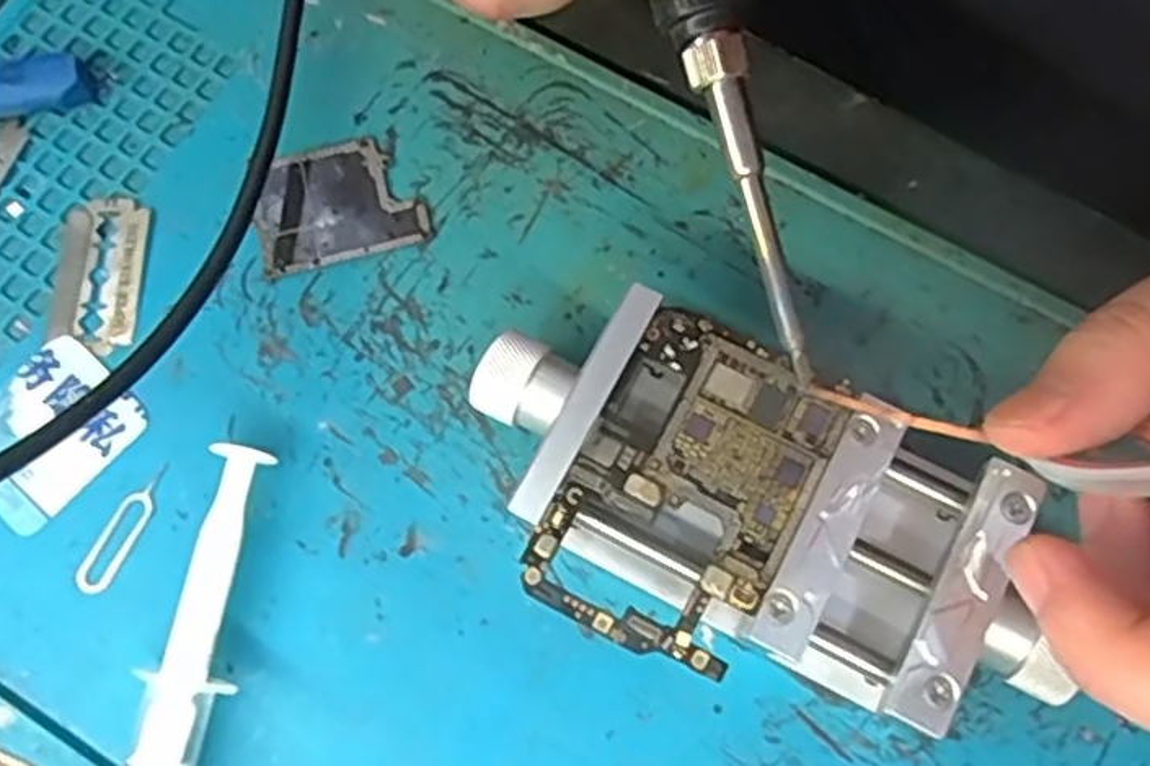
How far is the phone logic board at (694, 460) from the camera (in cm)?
19.7
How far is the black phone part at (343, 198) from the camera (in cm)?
24.4
